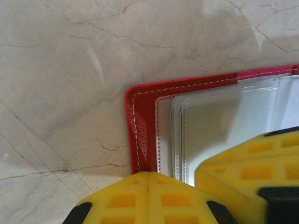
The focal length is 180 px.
Question: please estimate depth for the open holder at pixel x=140, y=121
In centimeters, please. Just the number.
Answer: 8.5

Question: Can you tell how far the table at pixel x=70, y=70 is from the camera? In centimeters, please. Just the number.
Answer: 6.9

Question: Give me the range from the camera to the point at x=18, y=85. In centimeters, please. Just the number.
Answer: 6.4

Question: How much distance separates the camera from the point at x=138, y=17? In centimeters, please. Just the number.
Answer: 7.1

